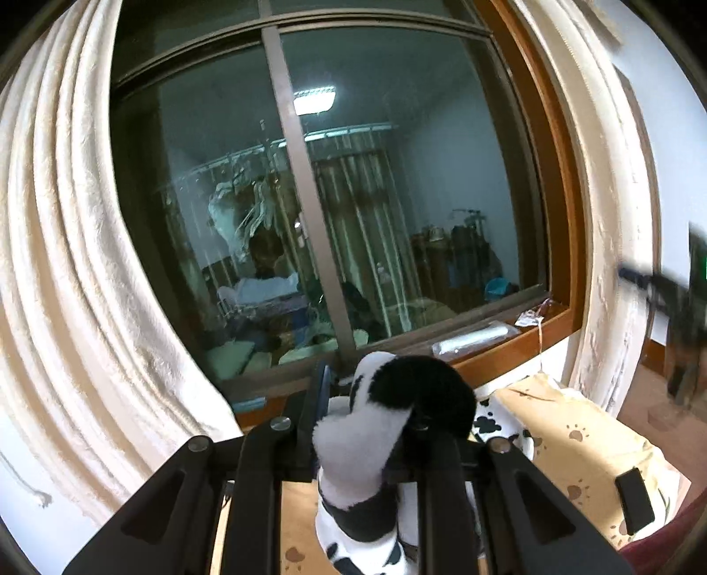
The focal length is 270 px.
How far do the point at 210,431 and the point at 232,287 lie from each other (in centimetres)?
35.3

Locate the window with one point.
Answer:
(353, 199)

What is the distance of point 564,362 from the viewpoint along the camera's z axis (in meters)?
0.733

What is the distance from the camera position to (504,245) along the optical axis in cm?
72.0

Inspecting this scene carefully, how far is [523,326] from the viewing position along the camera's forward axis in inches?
26.21

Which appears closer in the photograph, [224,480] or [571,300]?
[224,480]

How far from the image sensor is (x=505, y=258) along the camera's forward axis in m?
0.731

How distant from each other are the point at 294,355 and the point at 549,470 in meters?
0.697

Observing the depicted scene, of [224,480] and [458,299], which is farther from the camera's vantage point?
[458,299]

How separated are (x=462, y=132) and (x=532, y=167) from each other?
0.259 metres

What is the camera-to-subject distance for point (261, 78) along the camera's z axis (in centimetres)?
48.7

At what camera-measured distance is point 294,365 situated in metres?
0.664

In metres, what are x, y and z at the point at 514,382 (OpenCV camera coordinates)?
(0.496, 0.249, 0.685)

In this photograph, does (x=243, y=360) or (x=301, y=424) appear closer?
(x=301, y=424)

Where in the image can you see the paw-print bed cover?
(574, 424)

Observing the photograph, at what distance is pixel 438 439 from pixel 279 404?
0.622m

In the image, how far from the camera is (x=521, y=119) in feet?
1.912

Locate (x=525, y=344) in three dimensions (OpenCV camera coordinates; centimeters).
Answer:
(49.9, 12.7, 64.7)

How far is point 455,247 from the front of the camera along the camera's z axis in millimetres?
701
